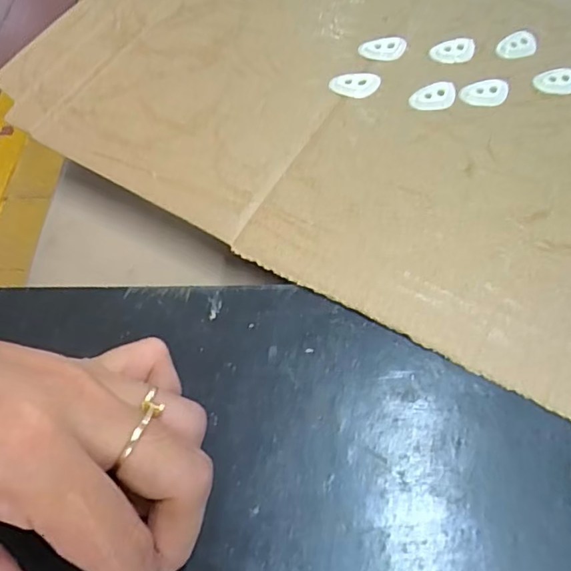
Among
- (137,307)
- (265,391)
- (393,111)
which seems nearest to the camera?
(265,391)

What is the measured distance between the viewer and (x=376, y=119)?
262 millimetres

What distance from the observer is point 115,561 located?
0.134 meters

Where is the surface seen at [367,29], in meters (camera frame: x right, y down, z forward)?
(0.046, -0.143, 0.293)

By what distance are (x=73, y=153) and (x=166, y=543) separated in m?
0.180

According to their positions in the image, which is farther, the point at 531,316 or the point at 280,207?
the point at 280,207

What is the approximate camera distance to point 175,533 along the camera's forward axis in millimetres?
154

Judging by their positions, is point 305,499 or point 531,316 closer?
point 305,499

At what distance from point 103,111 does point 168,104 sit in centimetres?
3.2

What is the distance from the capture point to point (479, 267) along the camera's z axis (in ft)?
0.726

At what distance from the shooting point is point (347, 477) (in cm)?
18.5

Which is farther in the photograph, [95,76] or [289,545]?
[95,76]

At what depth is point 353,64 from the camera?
281mm

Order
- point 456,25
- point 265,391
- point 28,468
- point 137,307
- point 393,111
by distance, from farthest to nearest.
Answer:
1. point 456,25
2. point 393,111
3. point 137,307
4. point 265,391
5. point 28,468

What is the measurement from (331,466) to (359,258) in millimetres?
85

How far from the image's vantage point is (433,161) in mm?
245

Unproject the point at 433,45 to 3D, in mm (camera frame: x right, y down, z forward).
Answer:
(81, -131, 287)

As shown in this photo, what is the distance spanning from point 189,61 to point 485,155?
0.158 m

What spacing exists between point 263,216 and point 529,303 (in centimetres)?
11.8

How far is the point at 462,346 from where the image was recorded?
0.674ft

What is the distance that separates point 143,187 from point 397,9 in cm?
18.3

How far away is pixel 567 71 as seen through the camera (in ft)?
0.904

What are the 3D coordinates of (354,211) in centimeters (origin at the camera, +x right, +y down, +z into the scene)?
(3.1, -3.3, 23.5)
